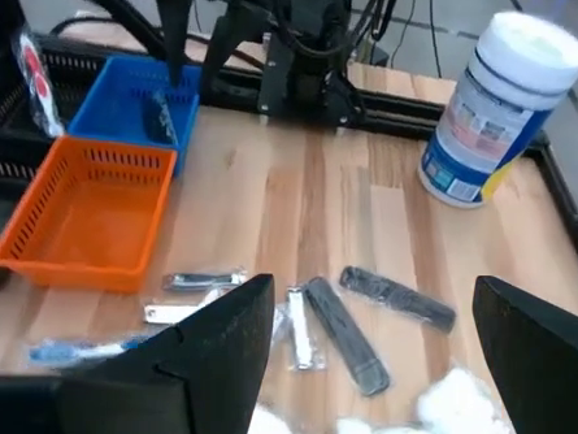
**Question:** how far is pixel (548, 96) from pixel (440, 52) in real life
Answer in centimeters. Digits only.
**Answer:** 237.1

**Question:** What's the camera depth reading for pixel (440, 52)? Answer in centimeters. Digits only.
**Answer:** 248.5

**Question:** I want to know how far pixel (114, 244) is from pixel (103, 220). Answer in centimeters. Digits only.
**Answer:** 3.3

**Question:** How far off is pixel (235, 177) from whoever took this picture? Answer in centimeters. Digits only.
**Answer:** 51.0

**Question:** Which is closest to the camera between pixel (270, 105) and pixel (114, 244)?
**Answer:** pixel (114, 244)

